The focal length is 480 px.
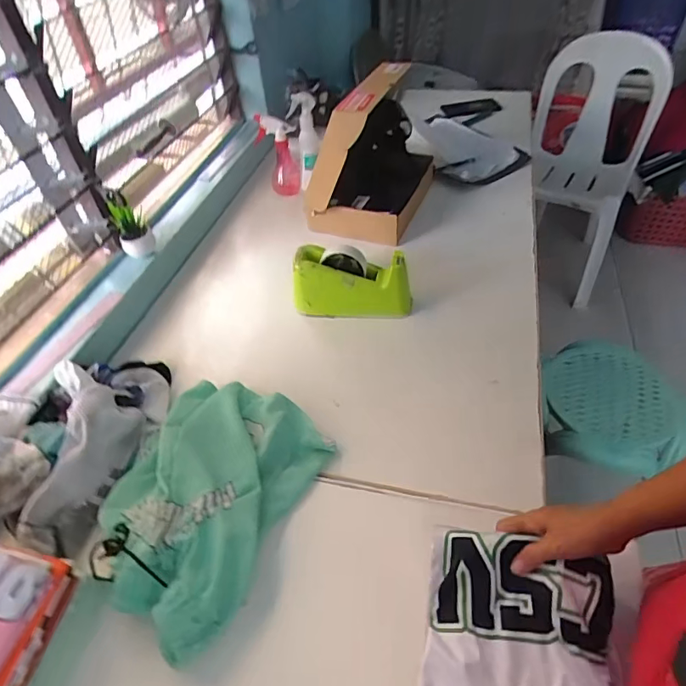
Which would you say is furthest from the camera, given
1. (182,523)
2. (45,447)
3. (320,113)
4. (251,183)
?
(320,113)

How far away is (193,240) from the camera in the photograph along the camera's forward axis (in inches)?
48.78

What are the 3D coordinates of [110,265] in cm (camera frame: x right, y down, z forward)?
(-42.9, -14.3, 89.4)

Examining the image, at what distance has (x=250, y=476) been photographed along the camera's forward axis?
58.8cm

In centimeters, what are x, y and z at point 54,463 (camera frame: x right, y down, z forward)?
(-35.9, 15.0, 60.3)

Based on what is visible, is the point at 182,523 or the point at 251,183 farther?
the point at 251,183

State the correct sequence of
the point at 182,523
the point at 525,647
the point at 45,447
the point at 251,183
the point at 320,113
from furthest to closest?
the point at 320,113, the point at 251,183, the point at 45,447, the point at 182,523, the point at 525,647

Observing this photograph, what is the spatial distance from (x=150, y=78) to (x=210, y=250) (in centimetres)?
59.9

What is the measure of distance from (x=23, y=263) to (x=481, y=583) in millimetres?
865

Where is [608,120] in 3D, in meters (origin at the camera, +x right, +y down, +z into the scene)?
(0.902, -0.758, 1.647)

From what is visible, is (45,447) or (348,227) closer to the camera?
(45,447)

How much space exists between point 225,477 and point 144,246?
20.68 inches

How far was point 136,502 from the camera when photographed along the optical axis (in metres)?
0.60

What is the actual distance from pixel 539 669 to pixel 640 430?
650mm

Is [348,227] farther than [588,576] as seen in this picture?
Yes

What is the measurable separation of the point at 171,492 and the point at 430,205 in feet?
2.42

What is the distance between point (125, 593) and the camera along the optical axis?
514 mm

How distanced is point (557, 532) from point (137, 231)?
831 mm

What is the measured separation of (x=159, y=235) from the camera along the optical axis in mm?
1195

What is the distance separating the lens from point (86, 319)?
0.83 m

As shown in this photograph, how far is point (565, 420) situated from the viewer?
3.216 ft

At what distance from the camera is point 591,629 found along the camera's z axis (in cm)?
46.1

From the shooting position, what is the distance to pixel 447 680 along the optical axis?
45.8cm
